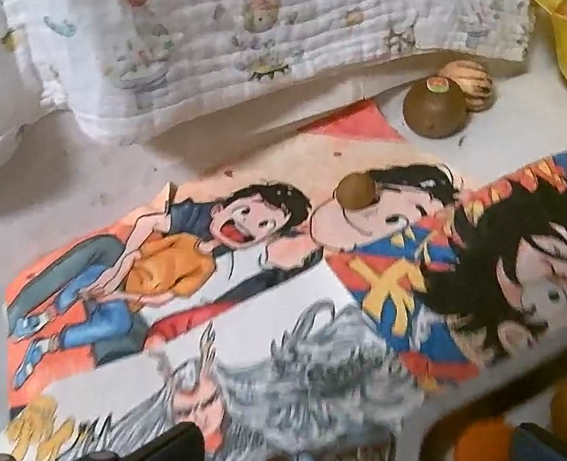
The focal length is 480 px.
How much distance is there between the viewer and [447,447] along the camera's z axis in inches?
7.62

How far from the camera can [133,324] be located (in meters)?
0.312

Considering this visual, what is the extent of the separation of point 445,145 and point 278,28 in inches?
6.88

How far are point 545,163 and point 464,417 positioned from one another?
238mm

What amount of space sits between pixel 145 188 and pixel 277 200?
0.117 metres

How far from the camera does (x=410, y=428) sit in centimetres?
20.0

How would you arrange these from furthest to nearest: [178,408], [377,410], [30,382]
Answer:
[30,382]
[178,408]
[377,410]

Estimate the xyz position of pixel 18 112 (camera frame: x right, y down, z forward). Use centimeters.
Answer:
(-19.4, -9.1, 30.4)

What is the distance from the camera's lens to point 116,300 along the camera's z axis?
1.089ft

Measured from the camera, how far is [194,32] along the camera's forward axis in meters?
0.306

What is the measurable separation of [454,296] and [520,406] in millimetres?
83

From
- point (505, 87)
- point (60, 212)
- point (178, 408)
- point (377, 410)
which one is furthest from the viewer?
point (505, 87)

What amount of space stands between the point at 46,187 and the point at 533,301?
0.369 meters

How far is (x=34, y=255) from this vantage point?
38.4 cm

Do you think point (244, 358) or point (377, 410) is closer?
point (377, 410)

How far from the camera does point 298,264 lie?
32.1 centimetres

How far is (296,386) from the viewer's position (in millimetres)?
245

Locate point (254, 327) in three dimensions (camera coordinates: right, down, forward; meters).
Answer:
(-0.018, 0.058, 0.285)

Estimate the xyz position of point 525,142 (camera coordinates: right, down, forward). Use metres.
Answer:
(0.207, -0.084, 0.377)

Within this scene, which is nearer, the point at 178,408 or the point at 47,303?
the point at 178,408

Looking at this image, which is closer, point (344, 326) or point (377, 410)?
point (377, 410)

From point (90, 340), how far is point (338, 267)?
0.175m

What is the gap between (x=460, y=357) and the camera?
0.235 metres
